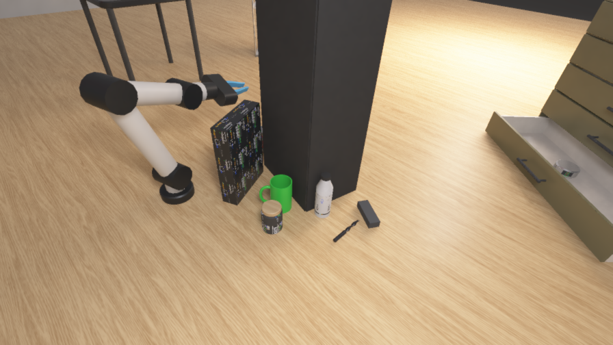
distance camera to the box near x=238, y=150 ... 970 mm.
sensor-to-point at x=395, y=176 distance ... 1226 mm.
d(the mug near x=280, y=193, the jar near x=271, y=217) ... 94 mm.
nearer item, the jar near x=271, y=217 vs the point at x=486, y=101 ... The jar near x=271, y=217.
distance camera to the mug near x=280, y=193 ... 985 mm.
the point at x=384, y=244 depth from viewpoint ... 962 mm.
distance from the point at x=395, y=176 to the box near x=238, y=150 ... 626 mm.
